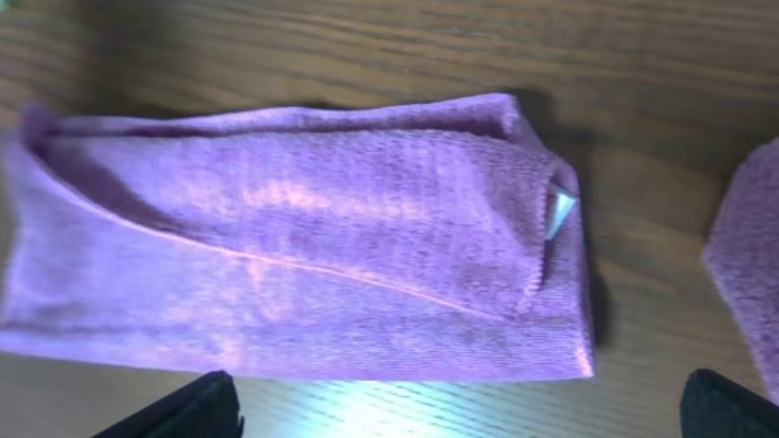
Q1. To grab the purple cloth at (292,243), do I steer left or right?
A1. left

Q2. Along the approach direction, how far must the gripper still advance to reach the purple cloth at (292,243)? A rough figure will do.
A2. 0.12 m

Q3. to get to the white tag, which way does the gripper go and how far on each axis
A rough figure will do.
A3. right: 0.04 m, up: 0.01 m, forward: 0.10 m

